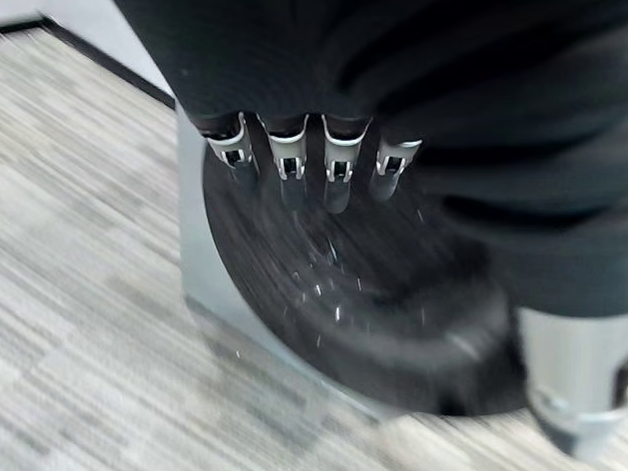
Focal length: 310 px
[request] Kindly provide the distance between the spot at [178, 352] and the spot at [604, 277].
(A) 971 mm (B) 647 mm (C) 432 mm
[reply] B
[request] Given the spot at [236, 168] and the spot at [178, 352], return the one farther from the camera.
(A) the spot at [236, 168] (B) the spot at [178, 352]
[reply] B
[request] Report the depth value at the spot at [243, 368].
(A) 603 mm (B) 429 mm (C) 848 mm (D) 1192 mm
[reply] A
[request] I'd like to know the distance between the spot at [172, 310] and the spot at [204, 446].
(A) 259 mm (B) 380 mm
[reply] A
